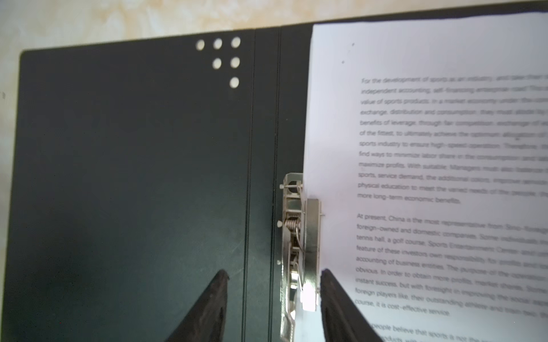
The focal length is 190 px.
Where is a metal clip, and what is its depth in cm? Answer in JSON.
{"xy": [301, 209], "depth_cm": 13.0}
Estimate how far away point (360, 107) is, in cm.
13.2
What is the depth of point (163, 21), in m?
0.163
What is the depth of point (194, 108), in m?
0.152
